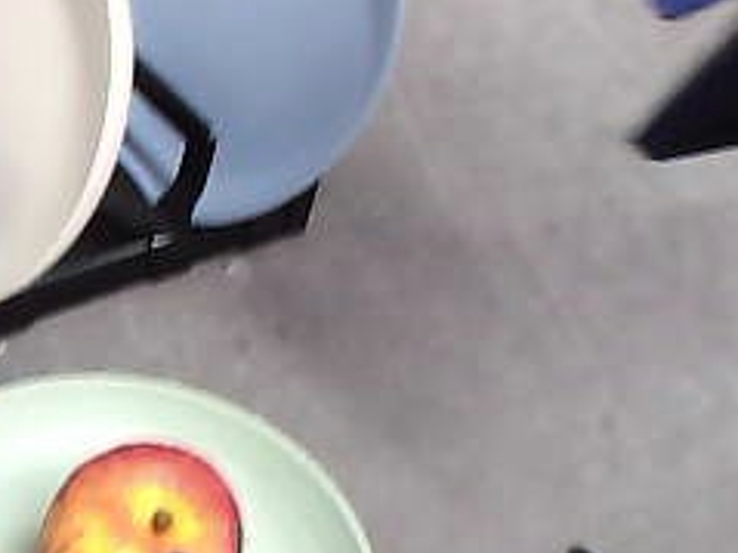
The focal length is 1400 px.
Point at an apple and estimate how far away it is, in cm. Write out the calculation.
Position in the image: (146, 502)
Opposite edges: (37, 540), (240, 531)
Size in pixels = √((240 - 37)² + (540 - 531)²) = 203 px
True size ≈ 7.3 cm
Distance = focal length · true size / size in pixels = 1400 · 7.3 / 203 = 50.3 cm
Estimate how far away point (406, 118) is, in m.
0.824
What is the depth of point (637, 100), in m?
0.906
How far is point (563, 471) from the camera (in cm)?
64.7
